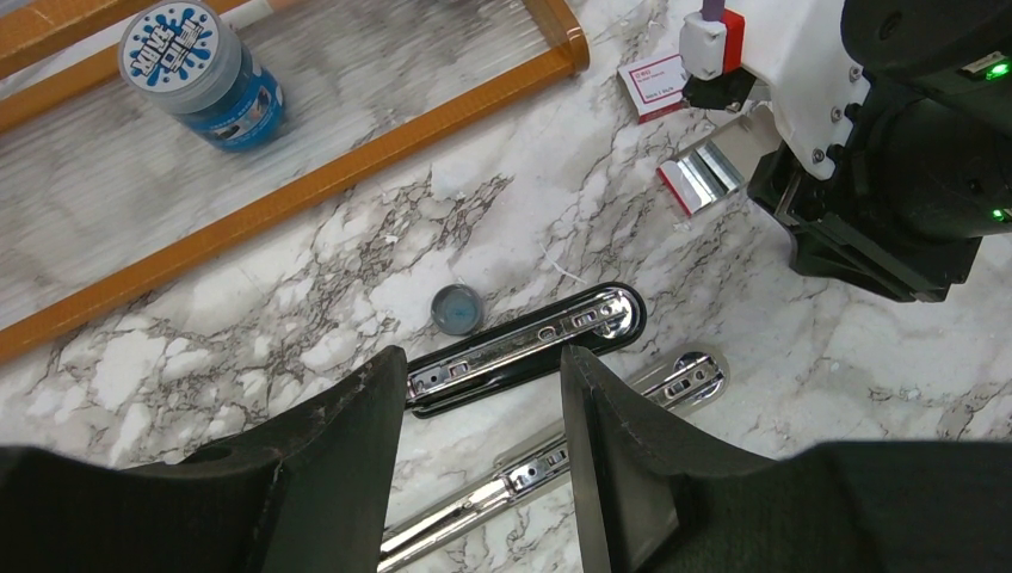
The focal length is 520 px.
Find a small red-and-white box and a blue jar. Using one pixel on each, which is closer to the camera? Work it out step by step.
Small red-and-white box: pixel (655, 76), depth ≈ 34.5 cm
Blue jar: pixel (187, 65), depth ≈ 28.9 cm
Depths: 28.9 < 34.5
Closer: blue jar
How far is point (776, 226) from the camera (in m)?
0.328
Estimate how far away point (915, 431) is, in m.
0.298
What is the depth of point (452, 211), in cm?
35.0
